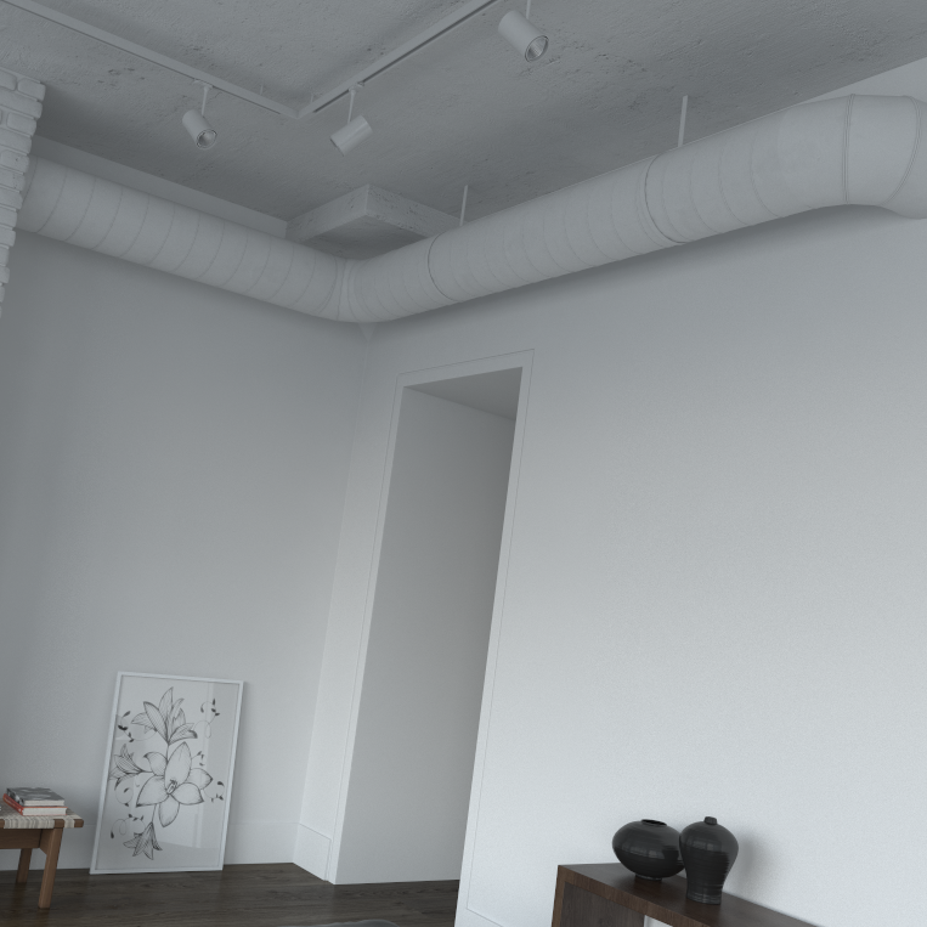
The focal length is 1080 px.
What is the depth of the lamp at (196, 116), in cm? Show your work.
Opposite edges: (201, 83), (208, 148)
Real span ≈ 24.3 cm
Span in the image = sqrt((208 - 201)^2 + (148 - 83)^2) = 65 px
Depth = focal length * real span / span in the image = 1080 * 24.3 / 65 = 403.8 cm
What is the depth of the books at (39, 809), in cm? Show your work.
Opposite edges: (2, 800), (66, 813)
Real span ≈ 27.0 cm
Span in the image = sqrt((66 - 2)^2 + (813 - 800)^2) = 65 px
Depth = focal length * real span / span in the image = 1080 * 27.0 / 65 = 448.6 cm
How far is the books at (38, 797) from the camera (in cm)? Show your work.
Opposite edges: (5, 796), (62, 796)
Real span ≈ 23.2 cm
Span in the image = 62 - 5 = 57 px
Depth = focal length * real span / span in the image = 1080 * 23.2 / 57 = 439.6 cm
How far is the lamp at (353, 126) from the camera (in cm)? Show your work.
Opposite edges: (361, 86), (336, 147)
Real span ≈ 23.4 cm
Span in the image = sqrt((361 - 336)^2 + (147 - 86)^2) = 66 px
Depth = focal length * real span / span in the image = 1080 * 23.4 / 66 = 382.9 cm
